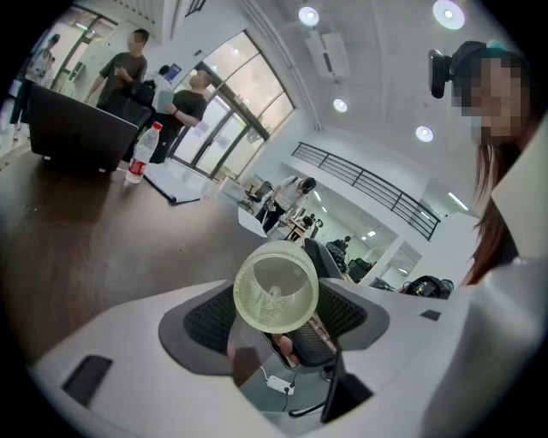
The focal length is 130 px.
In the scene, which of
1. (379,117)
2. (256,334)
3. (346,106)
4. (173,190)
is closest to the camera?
(256,334)

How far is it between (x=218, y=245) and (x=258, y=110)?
4627 millimetres

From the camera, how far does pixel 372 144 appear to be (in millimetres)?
3608

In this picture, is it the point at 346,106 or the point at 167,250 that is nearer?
the point at 167,250

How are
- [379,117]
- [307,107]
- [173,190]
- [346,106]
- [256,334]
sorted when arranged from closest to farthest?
[256,334], [173,190], [379,117], [346,106], [307,107]

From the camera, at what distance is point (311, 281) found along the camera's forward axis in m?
0.09

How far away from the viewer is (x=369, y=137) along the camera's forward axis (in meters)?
3.54

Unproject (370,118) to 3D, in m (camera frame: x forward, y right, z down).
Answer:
(2.935, 2.988, -3.093)

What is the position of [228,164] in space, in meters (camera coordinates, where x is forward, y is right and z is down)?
(3.991, -1.568, -1.723)

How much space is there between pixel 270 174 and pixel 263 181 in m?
0.60

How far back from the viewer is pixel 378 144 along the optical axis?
344.9cm

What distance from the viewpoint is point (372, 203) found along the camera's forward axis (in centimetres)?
336.2

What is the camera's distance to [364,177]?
3.60 metres

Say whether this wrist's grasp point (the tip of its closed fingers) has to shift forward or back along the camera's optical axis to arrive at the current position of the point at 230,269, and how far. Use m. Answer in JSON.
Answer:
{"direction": "forward", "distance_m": 0.260}

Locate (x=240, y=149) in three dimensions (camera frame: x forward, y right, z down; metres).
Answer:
(3.935, -1.169, -2.234)

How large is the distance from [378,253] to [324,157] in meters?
4.32

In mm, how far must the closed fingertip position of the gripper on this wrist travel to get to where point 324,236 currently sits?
5259

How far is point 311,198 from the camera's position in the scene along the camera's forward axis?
5.49m

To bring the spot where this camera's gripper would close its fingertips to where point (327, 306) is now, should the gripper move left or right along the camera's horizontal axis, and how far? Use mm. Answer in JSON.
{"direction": "right", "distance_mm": 33}

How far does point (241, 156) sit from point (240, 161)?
0.495ft

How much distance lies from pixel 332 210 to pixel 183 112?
524.3cm

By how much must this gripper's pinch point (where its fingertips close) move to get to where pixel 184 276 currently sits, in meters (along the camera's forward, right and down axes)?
(0.129, -0.211, 0.082)

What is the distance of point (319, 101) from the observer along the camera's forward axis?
12.074 ft

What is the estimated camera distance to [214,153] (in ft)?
11.58

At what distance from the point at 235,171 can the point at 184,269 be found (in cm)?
454.6

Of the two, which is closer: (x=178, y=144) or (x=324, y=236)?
(x=178, y=144)

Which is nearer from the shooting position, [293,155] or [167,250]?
[167,250]
